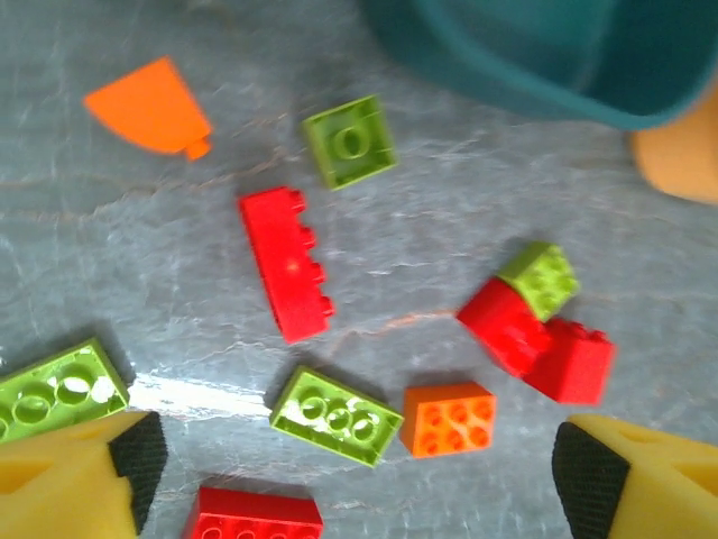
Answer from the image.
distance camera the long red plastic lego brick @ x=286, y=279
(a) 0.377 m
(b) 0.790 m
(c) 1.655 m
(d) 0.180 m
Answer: d
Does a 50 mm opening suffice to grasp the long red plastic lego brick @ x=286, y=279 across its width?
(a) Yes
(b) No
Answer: a
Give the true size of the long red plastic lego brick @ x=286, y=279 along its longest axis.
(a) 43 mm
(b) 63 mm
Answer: b
